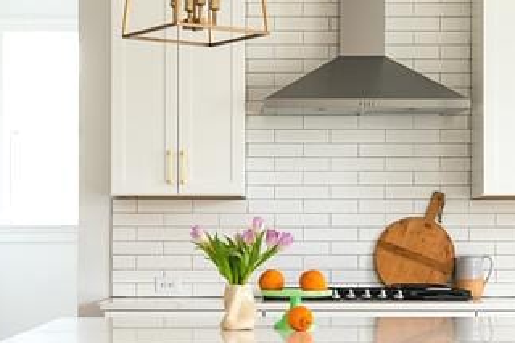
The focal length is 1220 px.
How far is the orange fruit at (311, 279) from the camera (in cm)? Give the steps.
Opposite edges: (299, 281), (327, 281)
Physical size ≈ 8.8 cm
Size in the image = 327 - 299 = 28 px
Depth = focal length × physical size / size in the image = 1220 × 8.8 / 28 = 383.4 cm
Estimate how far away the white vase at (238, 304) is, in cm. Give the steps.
Opposite edges: (238, 285), (238, 331)
Physical size ≈ 12.9 cm
Size in the image = 331 - 285 = 46 px
Depth = focal length × physical size / size in the image = 1220 × 12.9 / 46 = 342.1 cm
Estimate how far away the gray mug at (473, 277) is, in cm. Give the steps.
Opposite edges: (474, 255), (474, 300)
Physical size ≈ 20.5 cm
Size in the image = 300 - 255 = 45 px
Depth = focal length × physical size / size in the image = 1220 × 20.5 / 45 = 555.8 cm
